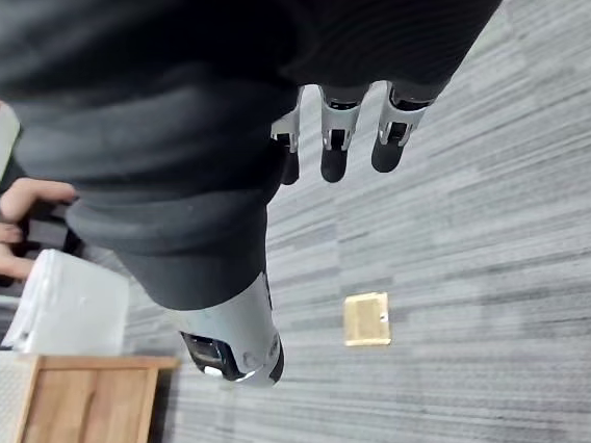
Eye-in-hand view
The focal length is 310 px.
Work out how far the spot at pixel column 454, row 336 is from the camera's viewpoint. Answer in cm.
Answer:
57.1 cm.
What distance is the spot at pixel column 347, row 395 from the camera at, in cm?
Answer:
67.3 cm.
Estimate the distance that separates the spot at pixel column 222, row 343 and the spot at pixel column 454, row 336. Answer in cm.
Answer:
59.8 cm.
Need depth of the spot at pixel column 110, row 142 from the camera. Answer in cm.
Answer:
4.9 cm.
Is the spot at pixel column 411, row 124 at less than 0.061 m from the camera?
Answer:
No.
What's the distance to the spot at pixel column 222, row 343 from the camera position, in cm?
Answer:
9.0 cm.
